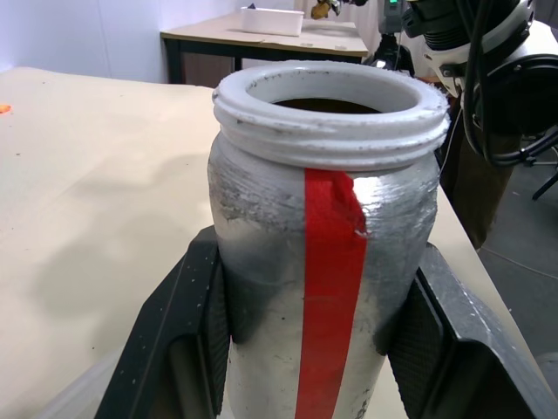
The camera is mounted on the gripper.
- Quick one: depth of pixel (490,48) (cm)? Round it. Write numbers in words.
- Twenty-three centimetres
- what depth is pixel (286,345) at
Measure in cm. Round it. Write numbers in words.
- Seven centimetres
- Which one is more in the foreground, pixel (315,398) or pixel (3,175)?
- Pixel (315,398)
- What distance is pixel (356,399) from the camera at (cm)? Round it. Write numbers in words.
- Eight centimetres
